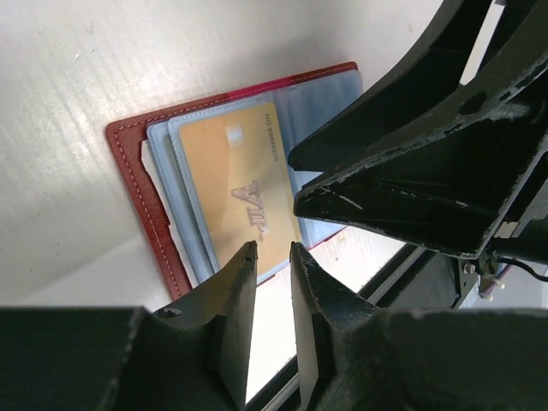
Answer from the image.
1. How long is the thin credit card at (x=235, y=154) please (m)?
~0.085 metres.
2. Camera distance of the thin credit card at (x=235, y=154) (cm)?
~16.1 centimetres.
